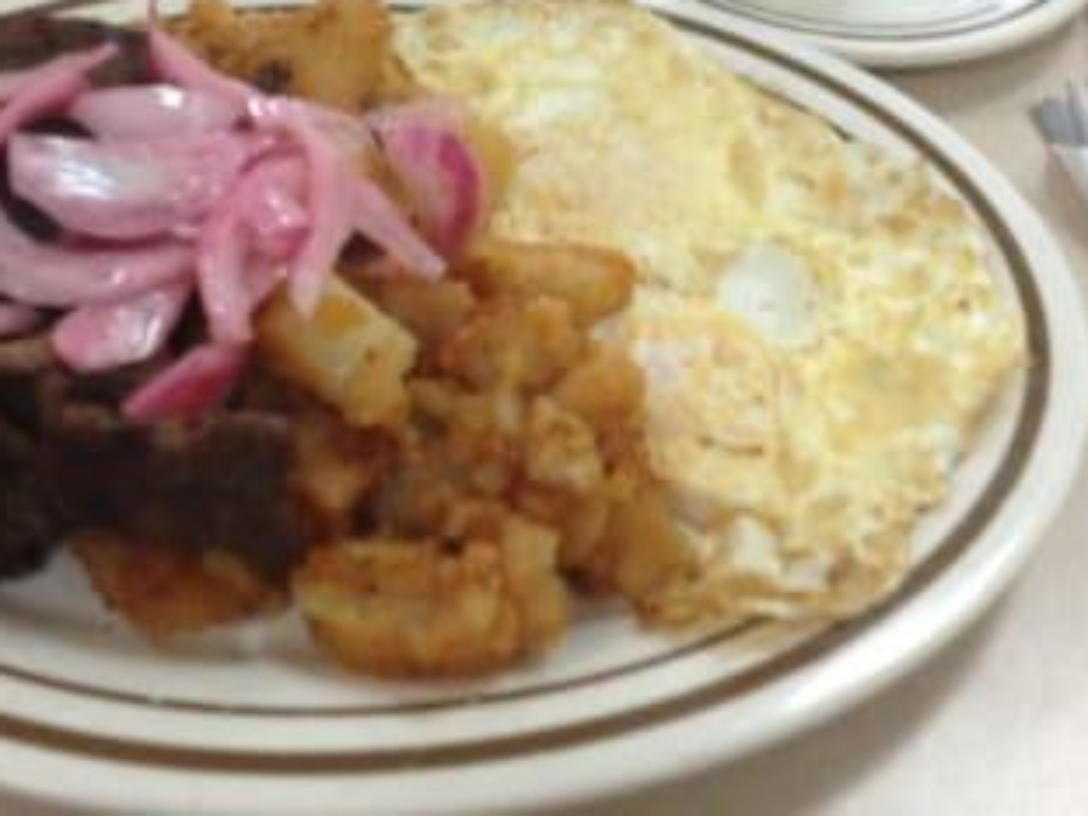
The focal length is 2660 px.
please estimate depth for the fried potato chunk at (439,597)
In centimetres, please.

50.1 centimetres from the camera.

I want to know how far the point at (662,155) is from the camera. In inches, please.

23.5 inches, roughly.

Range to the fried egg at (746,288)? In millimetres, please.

The camera is 576 millimetres from the fried egg at (746,288).

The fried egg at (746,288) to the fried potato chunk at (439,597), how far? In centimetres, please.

~11.3 centimetres

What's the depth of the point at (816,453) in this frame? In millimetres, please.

The camera is 541 millimetres from the point at (816,453).

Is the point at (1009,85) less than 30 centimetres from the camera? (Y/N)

N

